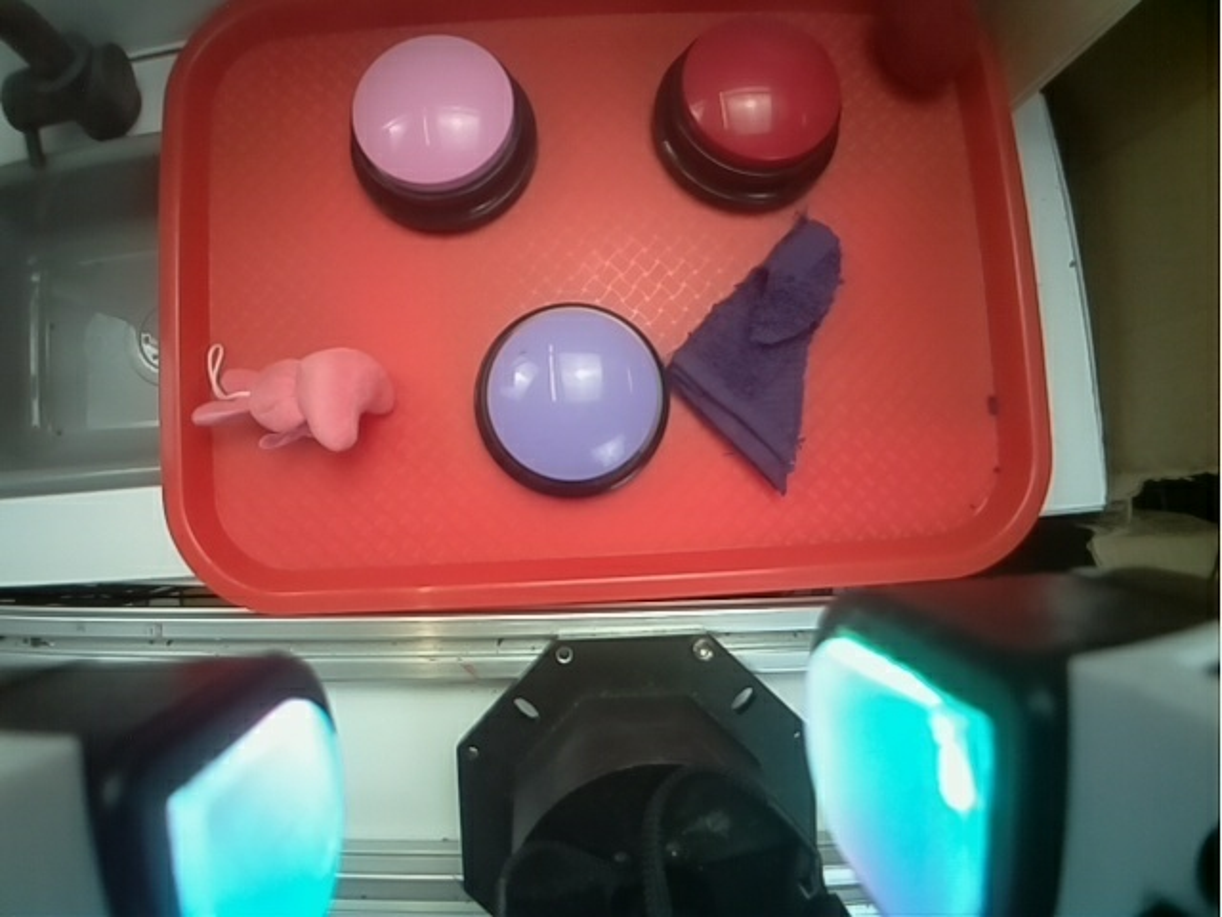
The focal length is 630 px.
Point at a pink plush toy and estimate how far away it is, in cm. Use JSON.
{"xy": [316, 396], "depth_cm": 25.0}
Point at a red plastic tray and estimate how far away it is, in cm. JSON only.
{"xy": [919, 482], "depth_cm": 29.2}
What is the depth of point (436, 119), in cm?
26.3
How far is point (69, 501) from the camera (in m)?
0.291
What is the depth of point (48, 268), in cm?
29.9
